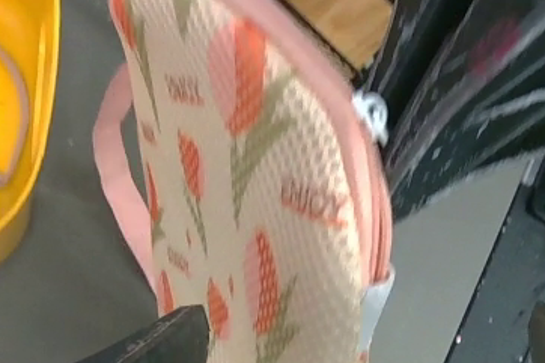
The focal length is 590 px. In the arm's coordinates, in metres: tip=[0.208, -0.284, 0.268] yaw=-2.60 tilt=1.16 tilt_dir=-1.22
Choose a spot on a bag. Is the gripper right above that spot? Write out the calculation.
Bag: at (264, 259)
Where the gripper would land: (365, 320)
Offset right in the picture ≈ -0.026 m
Offset up in the picture ≈ 0.013 m
Picture right, in the arm's axes = (cos(yaw), sin(yaw)) = (cos(-2.60), sin(-2.60)) = (-0.857, -0.516)
Picture up, in the arm's axes = (-sin(yaw), cos(yaw)) = (0.516, -0.857)
Move = offset right · picture right + offset up · picture up = -0.026 · (-0.857, -0.516) + 0.013 · (0.516, -0.857) = (0.029, 0.002) m
New position = tip + move = (0.208, -0.284) + (0.029, 0.002) = (0.237, -0.282) m
Distance to move = √(0.029² + 0.002²) = 0.029 m
Lined up (within 0.02 m)? 0.029 ≥ 0.02, so no
